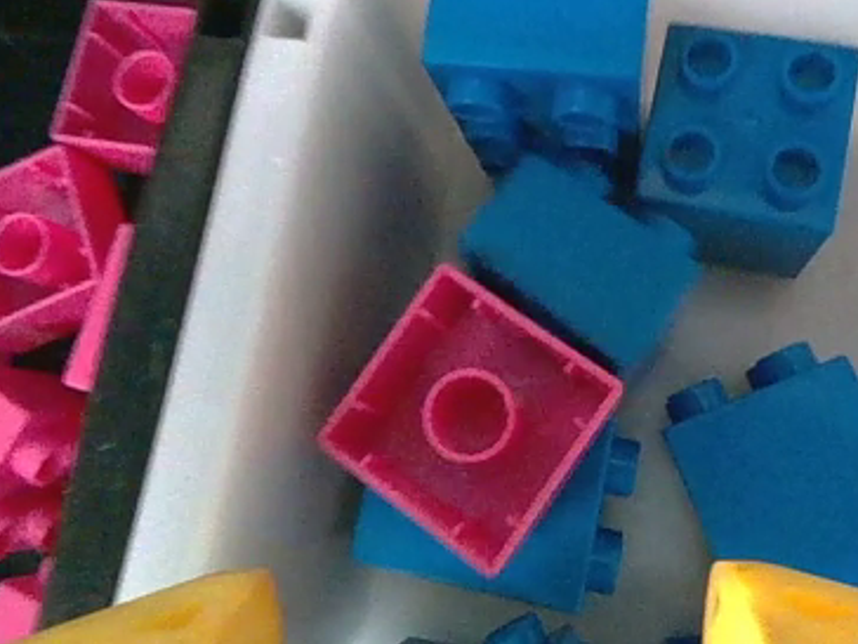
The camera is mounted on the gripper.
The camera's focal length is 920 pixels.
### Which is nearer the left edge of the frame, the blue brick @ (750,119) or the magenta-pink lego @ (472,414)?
the magenta-pink lego

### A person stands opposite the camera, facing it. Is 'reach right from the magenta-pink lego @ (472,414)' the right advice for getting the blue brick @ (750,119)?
no

